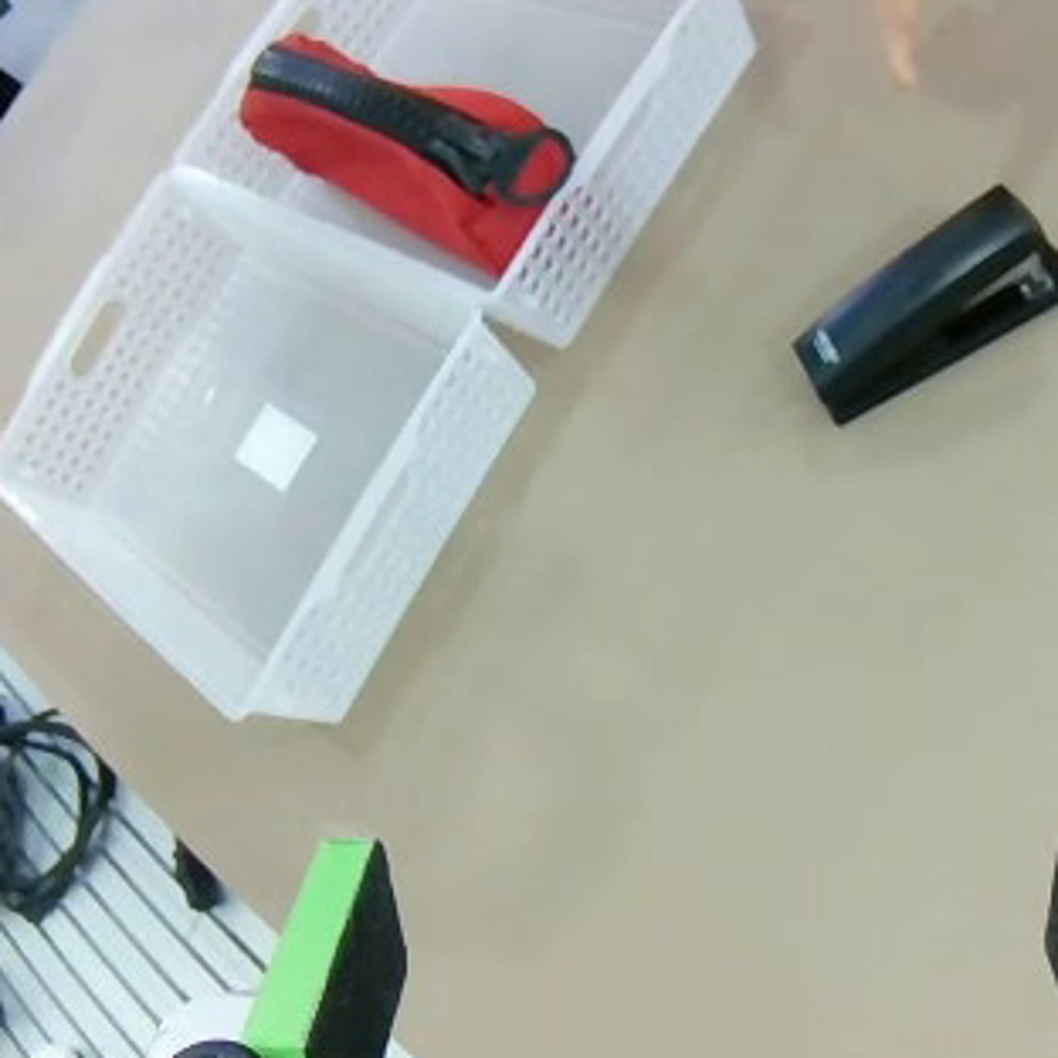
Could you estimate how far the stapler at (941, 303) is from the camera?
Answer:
Its depth is about 479 millimetres.
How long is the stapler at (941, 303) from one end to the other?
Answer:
Approximately 110 millimetres.
